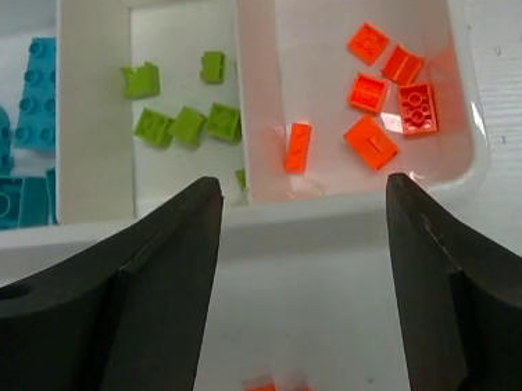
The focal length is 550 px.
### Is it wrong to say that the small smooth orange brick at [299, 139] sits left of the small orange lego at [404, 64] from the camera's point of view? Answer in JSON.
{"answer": "no"}

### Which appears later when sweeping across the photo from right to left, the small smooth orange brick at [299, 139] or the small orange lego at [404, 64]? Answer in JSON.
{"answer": "the small smooth orange brick"}

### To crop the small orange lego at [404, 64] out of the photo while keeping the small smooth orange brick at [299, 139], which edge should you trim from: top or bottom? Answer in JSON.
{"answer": "top"}

